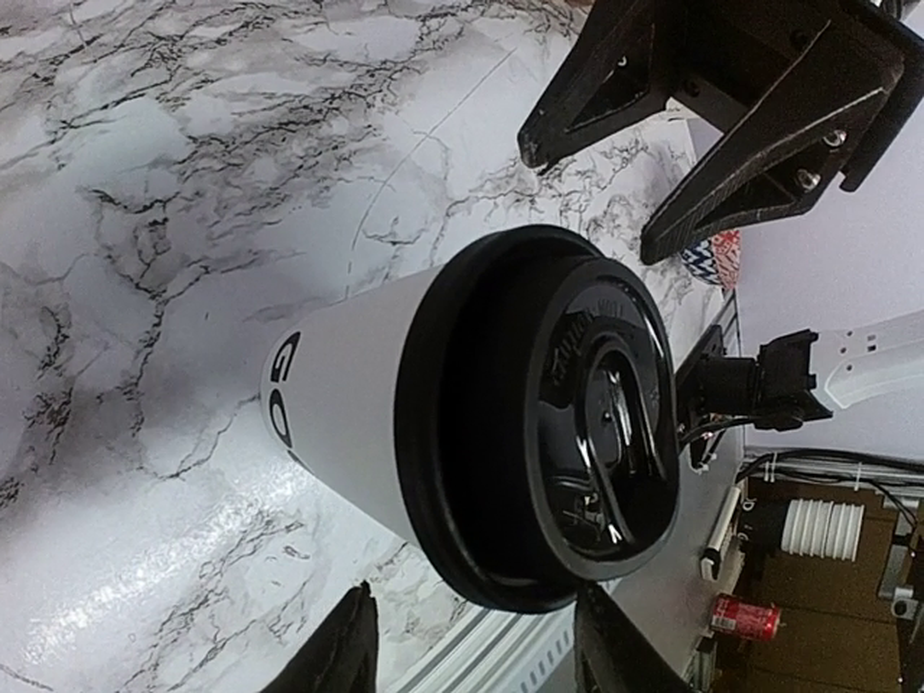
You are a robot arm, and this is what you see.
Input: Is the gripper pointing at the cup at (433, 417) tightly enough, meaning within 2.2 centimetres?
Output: No
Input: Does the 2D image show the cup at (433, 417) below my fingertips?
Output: No
